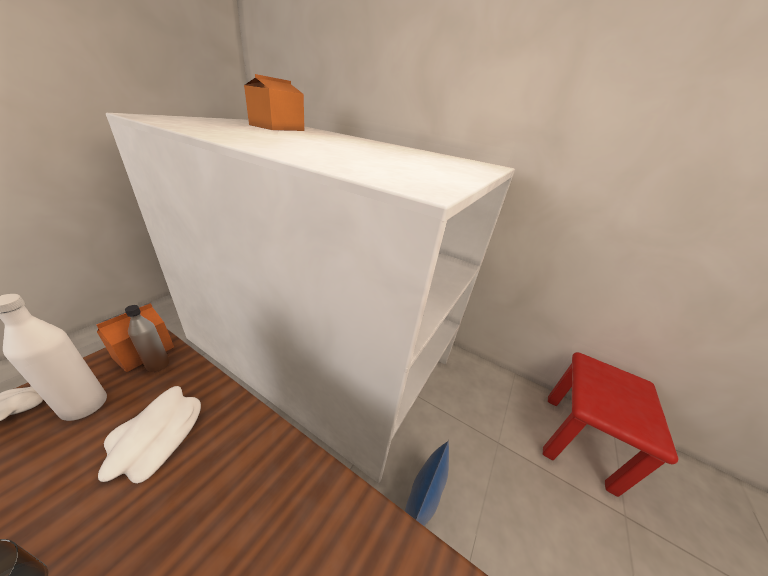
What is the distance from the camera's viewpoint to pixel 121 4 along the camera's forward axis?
4.871 feet

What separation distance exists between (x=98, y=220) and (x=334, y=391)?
6.168 ft

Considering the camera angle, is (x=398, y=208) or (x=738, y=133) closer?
(x=398, y=208)

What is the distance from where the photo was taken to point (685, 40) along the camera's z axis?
103.0 centimetres

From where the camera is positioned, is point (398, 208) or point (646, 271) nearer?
point (398, 208)

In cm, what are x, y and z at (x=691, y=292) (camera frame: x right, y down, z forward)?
(146.4, 2.1, 131.6)

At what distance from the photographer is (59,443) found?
0.64m

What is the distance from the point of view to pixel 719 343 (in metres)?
1.34

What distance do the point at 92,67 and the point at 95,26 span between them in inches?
7.65

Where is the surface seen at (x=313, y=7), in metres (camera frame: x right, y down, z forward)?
(-0.425, -1.693, 1.668)

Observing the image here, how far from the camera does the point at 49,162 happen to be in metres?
1.48

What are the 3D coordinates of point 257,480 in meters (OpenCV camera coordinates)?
(-0.287, 0.437, 0.627)

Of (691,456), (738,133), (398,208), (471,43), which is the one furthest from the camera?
(691,456)

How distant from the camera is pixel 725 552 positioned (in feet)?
4.08

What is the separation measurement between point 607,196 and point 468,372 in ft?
4.26

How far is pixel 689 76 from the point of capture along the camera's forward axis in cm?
105.9

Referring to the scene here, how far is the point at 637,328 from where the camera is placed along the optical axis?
1.49m

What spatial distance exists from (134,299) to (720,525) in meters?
3.71

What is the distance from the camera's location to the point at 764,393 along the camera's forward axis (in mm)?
1331

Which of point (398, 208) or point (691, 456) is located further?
point (691, 456)

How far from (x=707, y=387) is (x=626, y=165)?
1.24 meters

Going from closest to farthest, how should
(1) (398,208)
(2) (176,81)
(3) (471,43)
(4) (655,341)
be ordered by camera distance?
(1) (398,208)
(3) (471,43)
(4) (655,341)
(2) (176,81)

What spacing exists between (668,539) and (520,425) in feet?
2.30
